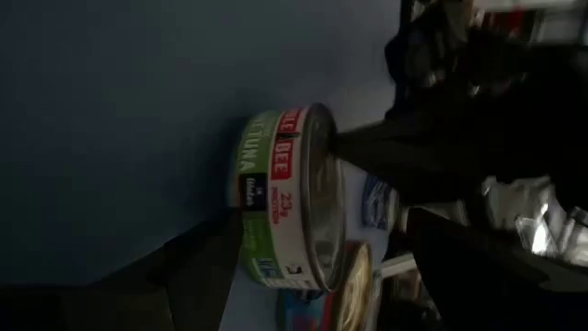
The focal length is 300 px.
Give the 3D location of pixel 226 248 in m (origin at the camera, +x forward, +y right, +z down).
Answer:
(0.090, -0.020, 0.025)

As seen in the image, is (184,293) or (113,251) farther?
(113,251)

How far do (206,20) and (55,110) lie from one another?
66mm

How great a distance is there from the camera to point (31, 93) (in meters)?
0.072

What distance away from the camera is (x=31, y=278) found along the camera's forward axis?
0.076m

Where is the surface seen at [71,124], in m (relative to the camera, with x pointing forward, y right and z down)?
(0.081, -0.060, -0.011)

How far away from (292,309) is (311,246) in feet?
0.298

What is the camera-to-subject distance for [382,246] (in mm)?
567

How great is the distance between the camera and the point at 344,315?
0.611 ft

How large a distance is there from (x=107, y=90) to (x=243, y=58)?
2.74 inches

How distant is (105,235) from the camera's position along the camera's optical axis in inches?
3.63

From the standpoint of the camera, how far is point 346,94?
0.289m

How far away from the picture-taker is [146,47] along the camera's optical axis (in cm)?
9.8

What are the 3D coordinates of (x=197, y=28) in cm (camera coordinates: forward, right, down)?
(11.6, -3.7, -5.3)

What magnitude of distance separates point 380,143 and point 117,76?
126mm

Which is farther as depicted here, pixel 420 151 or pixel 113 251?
pixel 420 151

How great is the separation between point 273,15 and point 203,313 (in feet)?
0.481

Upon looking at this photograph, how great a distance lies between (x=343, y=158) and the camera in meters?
0.171

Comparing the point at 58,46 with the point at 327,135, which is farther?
the point at 327,135

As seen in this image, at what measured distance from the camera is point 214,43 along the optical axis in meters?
0.125

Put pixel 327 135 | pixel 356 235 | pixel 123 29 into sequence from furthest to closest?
pixel 356 235
pixel 327 135
pixel 123 29

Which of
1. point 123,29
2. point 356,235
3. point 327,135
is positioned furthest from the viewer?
point 356,235
